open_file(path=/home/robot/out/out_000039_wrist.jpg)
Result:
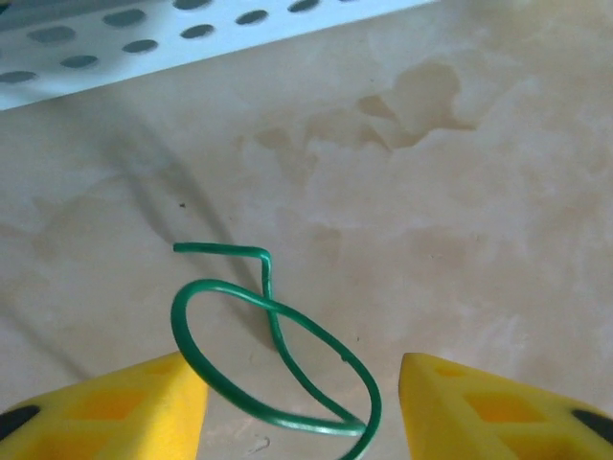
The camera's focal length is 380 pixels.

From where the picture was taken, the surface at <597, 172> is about 148 mm away.
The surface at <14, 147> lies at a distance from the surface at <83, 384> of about 77 mm.
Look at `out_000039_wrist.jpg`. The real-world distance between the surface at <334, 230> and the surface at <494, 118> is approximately 74 mm.
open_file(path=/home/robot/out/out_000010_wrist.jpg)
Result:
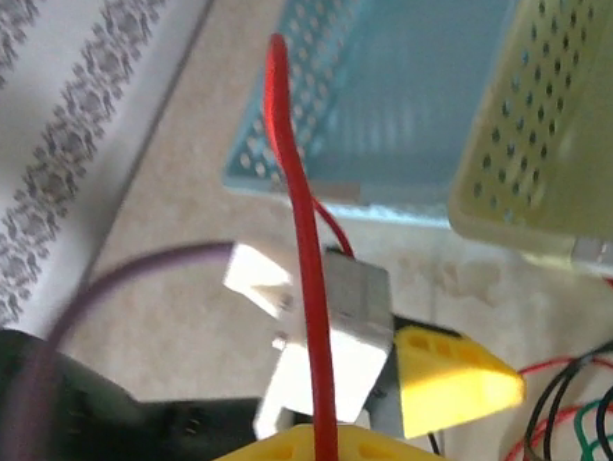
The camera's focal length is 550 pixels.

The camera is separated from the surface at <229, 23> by 687 mm.
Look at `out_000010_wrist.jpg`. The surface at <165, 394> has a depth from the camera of 508 mm.
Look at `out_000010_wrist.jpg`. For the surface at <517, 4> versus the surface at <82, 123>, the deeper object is the surface at <82, 123>.
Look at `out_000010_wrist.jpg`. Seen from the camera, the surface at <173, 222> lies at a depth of 610 mm.
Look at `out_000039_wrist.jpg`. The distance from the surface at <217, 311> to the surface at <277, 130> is 62 mm.
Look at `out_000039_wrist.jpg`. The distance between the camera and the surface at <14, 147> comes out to 109 mm.
